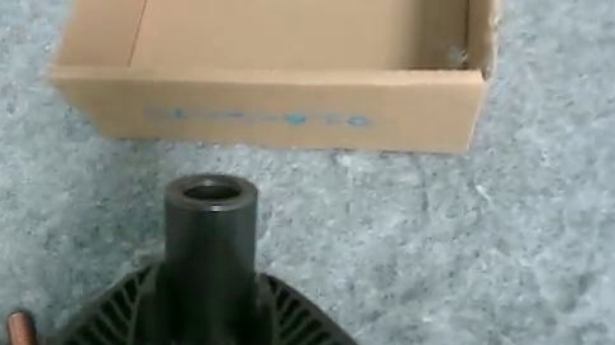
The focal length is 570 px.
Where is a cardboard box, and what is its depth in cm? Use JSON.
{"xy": [275, 109], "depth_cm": 20.2}
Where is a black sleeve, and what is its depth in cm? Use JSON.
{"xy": [209, 234], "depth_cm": 11.6}
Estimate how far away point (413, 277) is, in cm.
20.0
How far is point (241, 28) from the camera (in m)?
0.259
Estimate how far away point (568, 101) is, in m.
0.209
